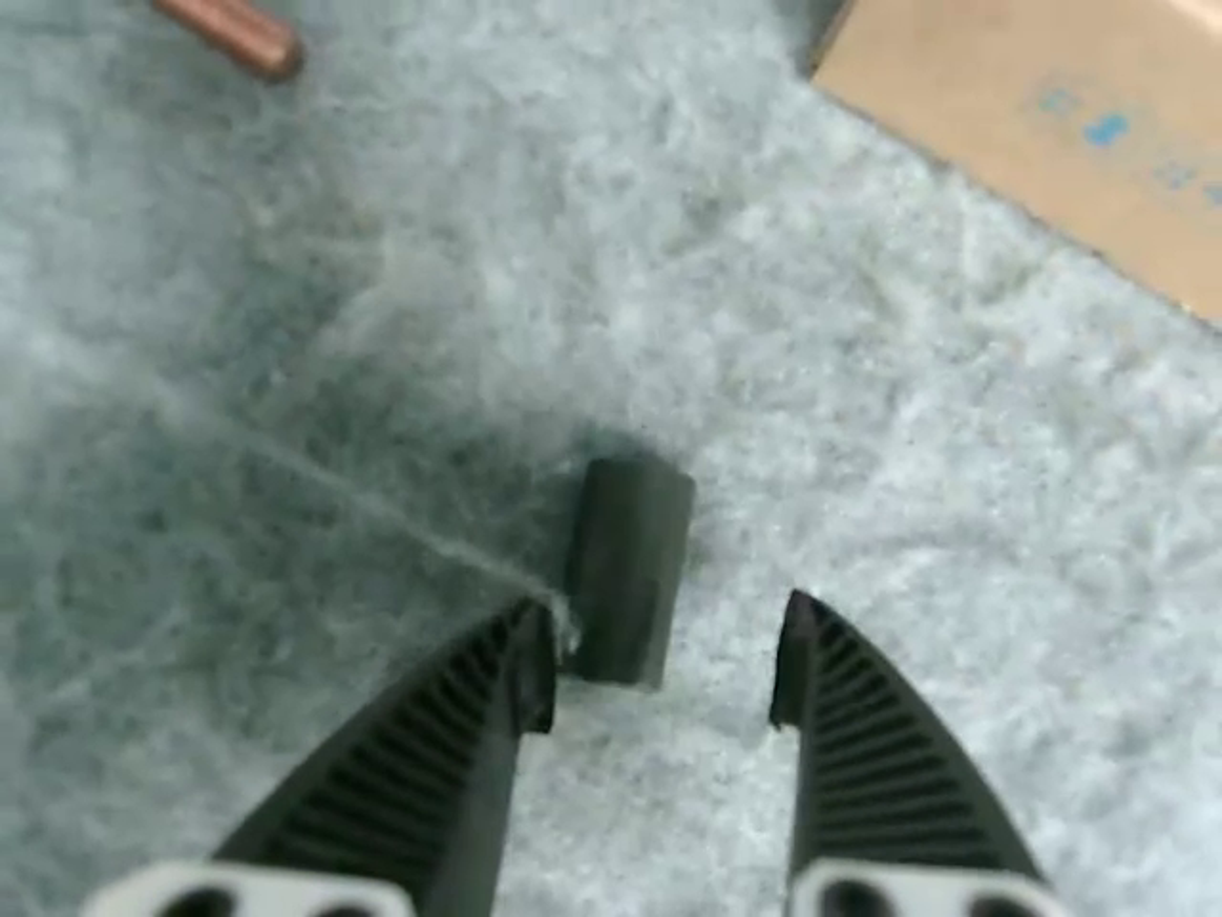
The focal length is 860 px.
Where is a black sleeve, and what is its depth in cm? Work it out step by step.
Pixel: (631, 566)
Opposite edges: (604, 683), (644, 452)
Size in pixels = √((644 − 604)² + (683 − 452)²) = 234 px
True size ≈ 3.5 cm
Distance = focal length × true size ÷ size in pixels = 860 × 3.5 ÷ 234 = 12.9 cm
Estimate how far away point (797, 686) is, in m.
0.11
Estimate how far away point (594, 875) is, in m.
0.13
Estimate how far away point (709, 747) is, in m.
0.14
